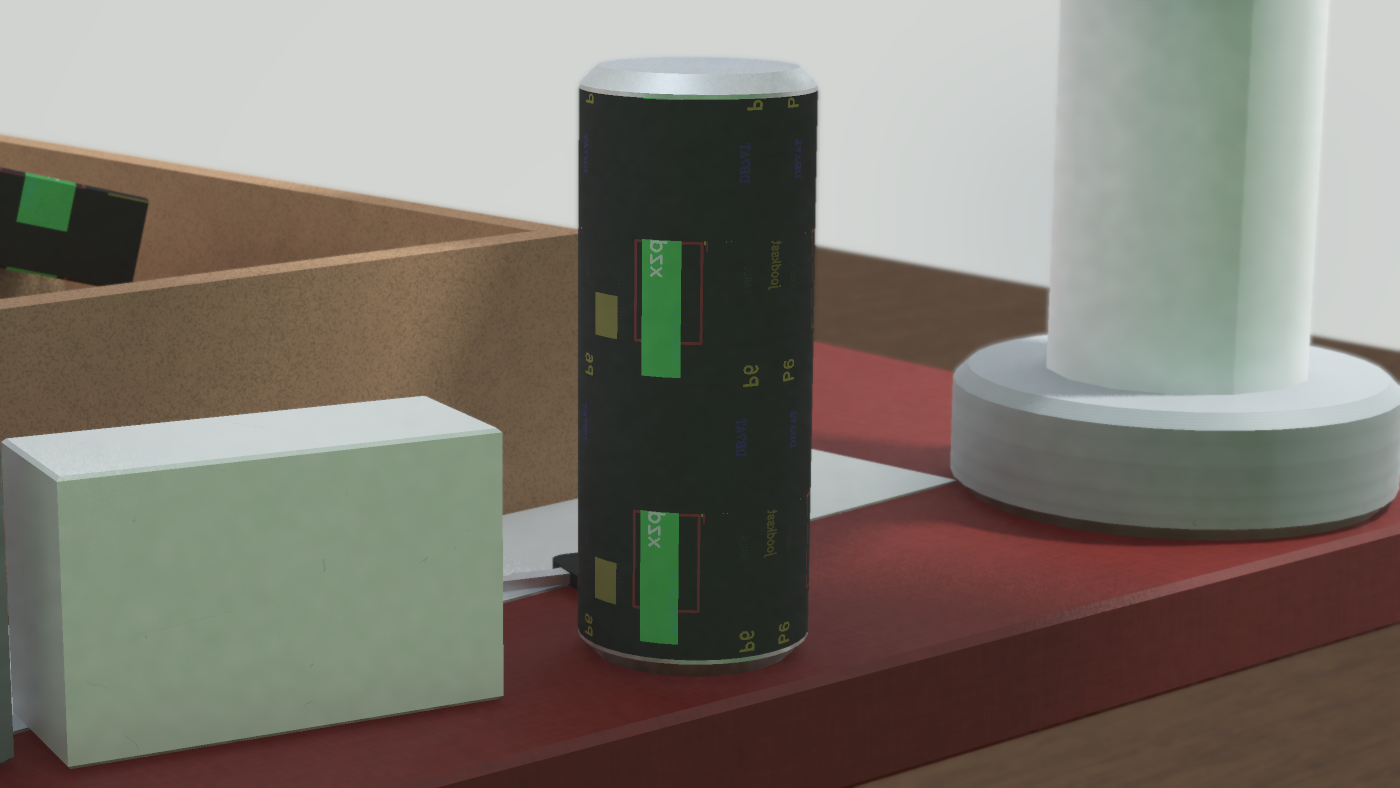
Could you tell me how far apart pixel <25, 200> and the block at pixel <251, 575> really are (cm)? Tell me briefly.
Best guess: 23.2 centimetres.
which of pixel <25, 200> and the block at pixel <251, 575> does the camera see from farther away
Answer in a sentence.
Pixel <25, 200> is further.
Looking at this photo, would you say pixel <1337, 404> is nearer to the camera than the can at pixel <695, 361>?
nope
